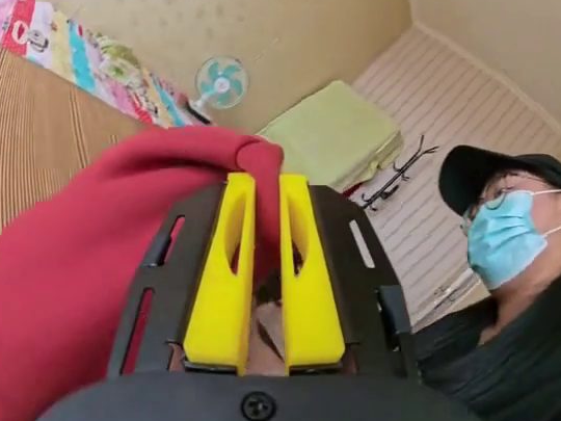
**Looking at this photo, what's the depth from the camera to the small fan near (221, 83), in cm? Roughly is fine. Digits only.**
248

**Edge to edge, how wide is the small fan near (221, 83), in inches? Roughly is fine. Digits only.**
18

